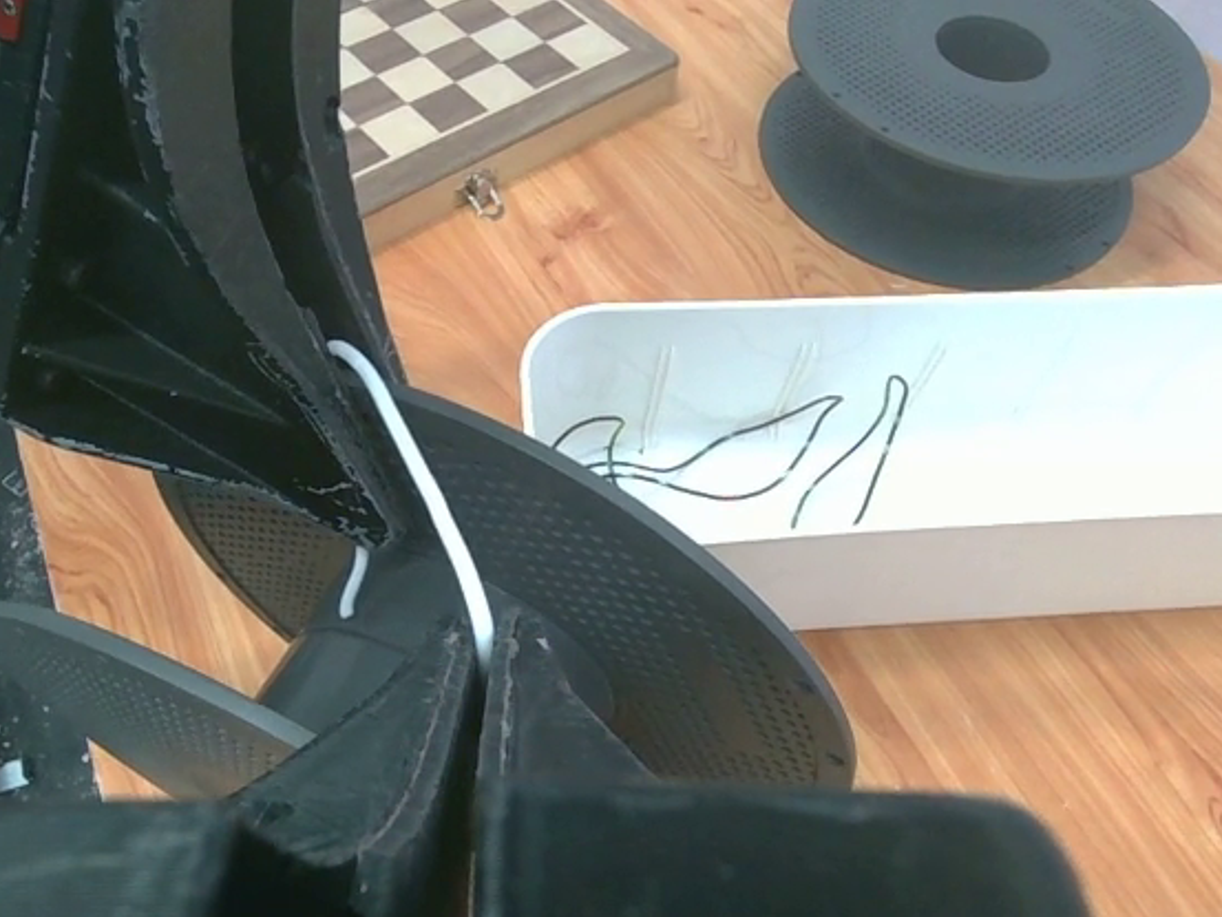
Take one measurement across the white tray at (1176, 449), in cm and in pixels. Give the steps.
Actual size ≈ 12.1 cm
Opposite edges: (988, 294), (999, 617)
Apparent size = √((999 − 988)² + (617 − 294)²) = 323 px
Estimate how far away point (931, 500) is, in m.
0.397
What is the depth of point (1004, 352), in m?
0.374
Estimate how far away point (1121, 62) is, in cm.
45.1
